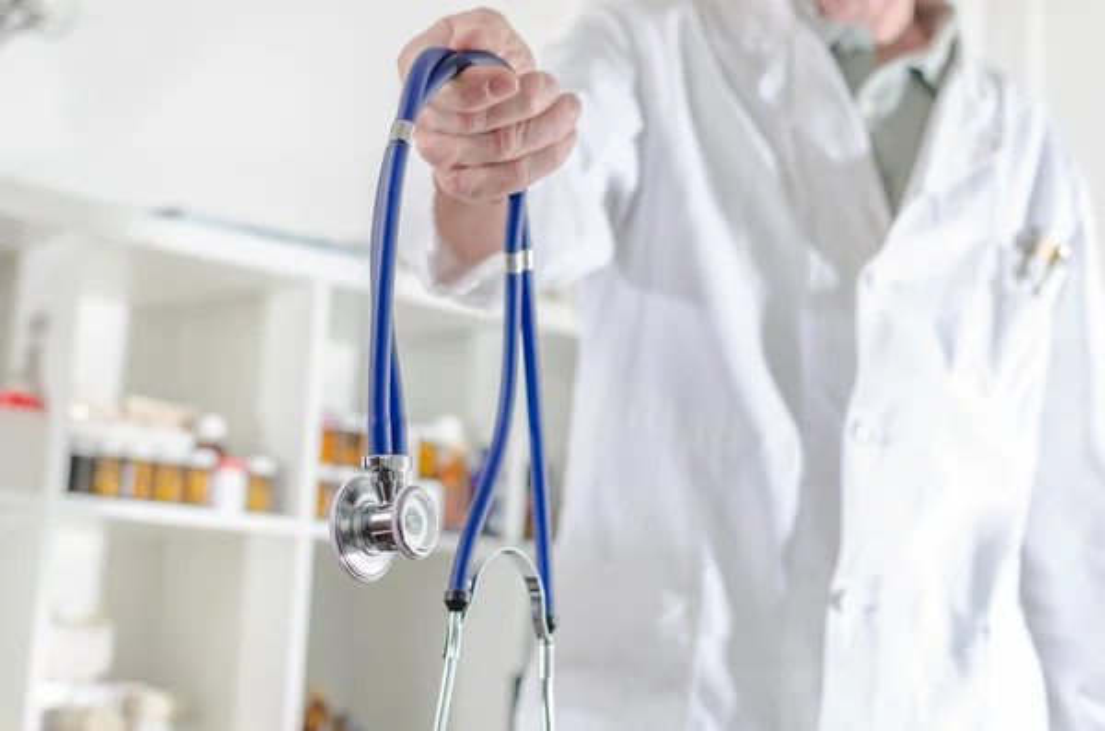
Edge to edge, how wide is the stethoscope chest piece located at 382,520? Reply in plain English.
The physical width of the stethoscope chest piece located at 382,520 comes out to 0.048 meters.
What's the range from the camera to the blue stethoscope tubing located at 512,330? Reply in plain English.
The camera is separated from the blue stethoscope tubing located at 512,330 by 1.074 meters.
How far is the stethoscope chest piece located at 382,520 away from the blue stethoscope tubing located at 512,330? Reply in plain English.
The Euclidean distance from the stethoscope chest piece located at 382,520 to the blue stethoscope tubing located at 512,330 measures 0.140 meters.
